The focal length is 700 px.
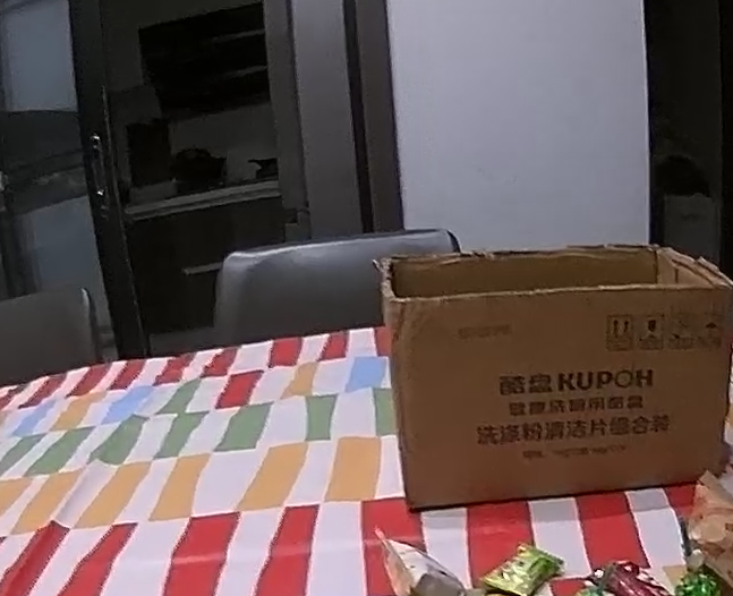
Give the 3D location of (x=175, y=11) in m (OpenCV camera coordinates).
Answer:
(-1.046, -1.598, 3.484)

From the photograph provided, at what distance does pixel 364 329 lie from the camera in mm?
912

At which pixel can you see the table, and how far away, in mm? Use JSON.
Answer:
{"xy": [238, 533], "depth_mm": 459}

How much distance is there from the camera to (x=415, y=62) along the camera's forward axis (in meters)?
1.545

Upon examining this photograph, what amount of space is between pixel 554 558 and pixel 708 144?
145.71 inches

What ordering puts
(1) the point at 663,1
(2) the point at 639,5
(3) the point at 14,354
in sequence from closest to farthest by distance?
(3) the point at 14,354, (2) the point at 639,5, (1) the point at 663,1

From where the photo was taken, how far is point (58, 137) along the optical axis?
1725mm

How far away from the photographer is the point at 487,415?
17.18 inches

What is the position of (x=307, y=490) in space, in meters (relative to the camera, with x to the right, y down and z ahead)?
(-0.046, 0.143, 0.511)

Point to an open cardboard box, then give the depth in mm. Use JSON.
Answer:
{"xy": [555, 385], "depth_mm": 429}

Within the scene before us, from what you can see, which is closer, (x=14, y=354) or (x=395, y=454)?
(x=395, y=454)

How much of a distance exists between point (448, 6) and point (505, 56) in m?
0.176

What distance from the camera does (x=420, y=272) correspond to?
1.837ft

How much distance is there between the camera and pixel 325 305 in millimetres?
1014

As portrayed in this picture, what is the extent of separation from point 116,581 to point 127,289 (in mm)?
1460

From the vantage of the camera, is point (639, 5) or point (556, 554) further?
point (639, 5)

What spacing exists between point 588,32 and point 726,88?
2.303 meters

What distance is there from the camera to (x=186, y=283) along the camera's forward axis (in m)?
3.707

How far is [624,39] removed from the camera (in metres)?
1.502
